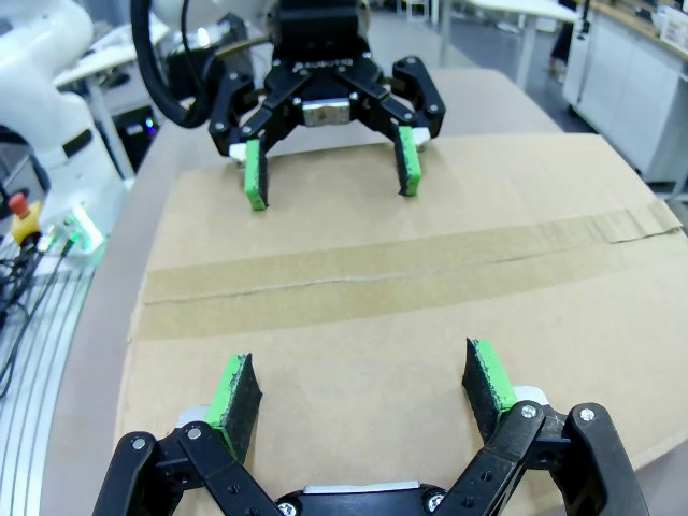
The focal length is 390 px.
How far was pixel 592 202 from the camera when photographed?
22.4 cm

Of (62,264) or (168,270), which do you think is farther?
(62,264)

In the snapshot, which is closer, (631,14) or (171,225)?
(171,225)

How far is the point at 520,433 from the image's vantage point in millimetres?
83

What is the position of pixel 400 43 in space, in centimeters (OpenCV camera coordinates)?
(49.7, -198.6, 309.3)

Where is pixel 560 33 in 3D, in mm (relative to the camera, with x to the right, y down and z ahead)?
(1716, -1849, 2396)

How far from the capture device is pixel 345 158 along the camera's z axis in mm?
264

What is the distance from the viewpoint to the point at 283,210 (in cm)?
23.2

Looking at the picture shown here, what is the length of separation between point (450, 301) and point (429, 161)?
0.117m

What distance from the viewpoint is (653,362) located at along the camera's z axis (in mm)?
138

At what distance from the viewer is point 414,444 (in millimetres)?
134

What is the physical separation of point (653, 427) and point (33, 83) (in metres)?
0.661

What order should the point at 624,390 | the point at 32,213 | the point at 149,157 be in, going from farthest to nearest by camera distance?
the point at 32,213
the point at 149,157
the point at 624,390

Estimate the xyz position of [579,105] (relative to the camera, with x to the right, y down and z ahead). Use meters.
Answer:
(1.584, -1.081, 2.160)

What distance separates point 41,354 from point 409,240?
55.8 centimetres

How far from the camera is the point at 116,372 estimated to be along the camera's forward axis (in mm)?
280

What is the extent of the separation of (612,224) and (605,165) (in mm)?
73

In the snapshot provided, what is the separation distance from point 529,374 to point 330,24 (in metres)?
0.221

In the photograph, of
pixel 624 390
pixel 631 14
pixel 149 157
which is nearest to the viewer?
pixel 624 390

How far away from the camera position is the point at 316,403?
15.1 centimetres

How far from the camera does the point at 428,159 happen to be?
25.8 cm

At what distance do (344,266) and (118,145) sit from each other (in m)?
1.785

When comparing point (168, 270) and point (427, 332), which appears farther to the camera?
point (168, 270)
